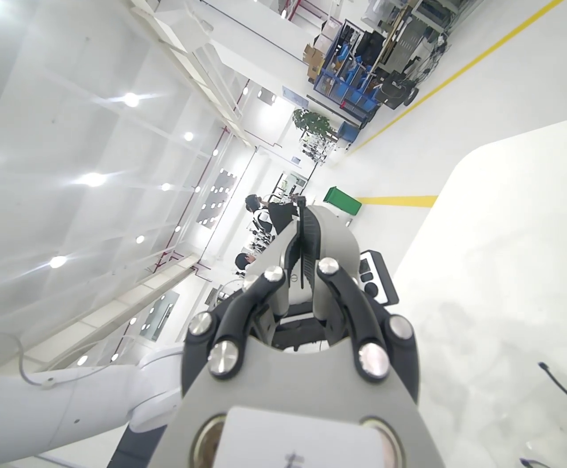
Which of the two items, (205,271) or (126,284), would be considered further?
(205,271)

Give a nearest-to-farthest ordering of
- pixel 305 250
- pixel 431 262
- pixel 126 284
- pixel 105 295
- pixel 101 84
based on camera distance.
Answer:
pixel 305 250, pixel 431 262, pixel 101 84, pixel 105 295, pixel 126 284

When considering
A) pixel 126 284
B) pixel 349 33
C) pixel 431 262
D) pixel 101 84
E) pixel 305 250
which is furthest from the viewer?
pixel 126 284

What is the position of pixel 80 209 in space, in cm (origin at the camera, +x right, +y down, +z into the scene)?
(-383.5, -15.7, 344.3)

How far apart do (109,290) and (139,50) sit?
16.698 feet

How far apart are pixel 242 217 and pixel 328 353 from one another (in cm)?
708.9

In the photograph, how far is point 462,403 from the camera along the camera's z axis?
0.228 m

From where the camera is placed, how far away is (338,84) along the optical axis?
4.535 m

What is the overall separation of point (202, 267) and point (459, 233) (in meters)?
7.469

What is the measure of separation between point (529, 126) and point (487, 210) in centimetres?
132.1

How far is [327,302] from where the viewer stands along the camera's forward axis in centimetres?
8.4

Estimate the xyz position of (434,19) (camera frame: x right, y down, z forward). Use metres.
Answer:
(1.966, -2.915, 2.889)

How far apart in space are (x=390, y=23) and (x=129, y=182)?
5.631 m

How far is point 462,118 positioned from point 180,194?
6.527m

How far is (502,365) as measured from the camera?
0.214 meters

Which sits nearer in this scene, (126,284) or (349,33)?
(349,33)

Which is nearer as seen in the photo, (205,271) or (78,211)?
(78,211)

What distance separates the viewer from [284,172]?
6960mm

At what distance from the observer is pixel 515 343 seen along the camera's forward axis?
214 millimetres

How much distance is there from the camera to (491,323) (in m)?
0.243

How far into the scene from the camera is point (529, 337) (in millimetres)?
206

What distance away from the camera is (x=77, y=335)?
3.950m

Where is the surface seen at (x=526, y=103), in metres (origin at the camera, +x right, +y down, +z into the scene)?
(1.341, -0.689, 1.170)
